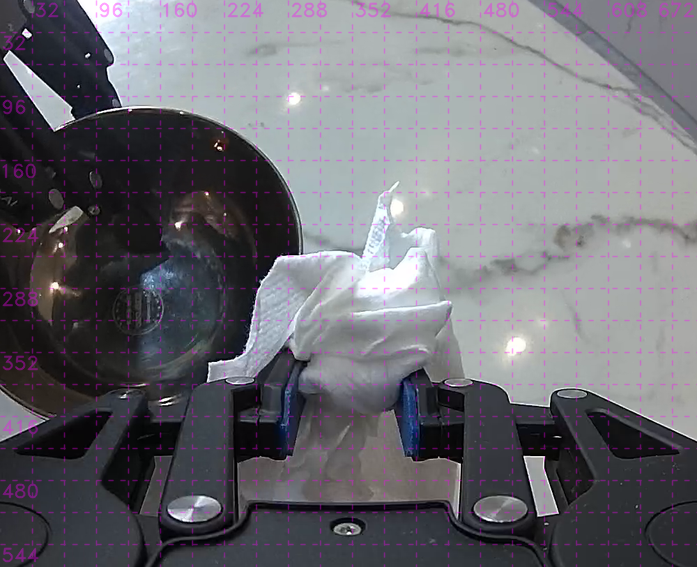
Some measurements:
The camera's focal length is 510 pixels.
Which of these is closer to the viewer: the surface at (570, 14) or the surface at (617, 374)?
the surface at (617, 374)

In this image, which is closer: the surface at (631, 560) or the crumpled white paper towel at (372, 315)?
the surface at (631, 560)

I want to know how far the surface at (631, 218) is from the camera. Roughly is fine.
about 0.31 metres

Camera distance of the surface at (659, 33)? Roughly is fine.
about 1.06 metres

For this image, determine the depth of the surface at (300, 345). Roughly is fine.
about 0.12 metres

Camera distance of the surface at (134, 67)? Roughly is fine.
about 0.31 metres

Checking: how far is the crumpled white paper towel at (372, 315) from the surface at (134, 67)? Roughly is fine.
about 0.29 metres

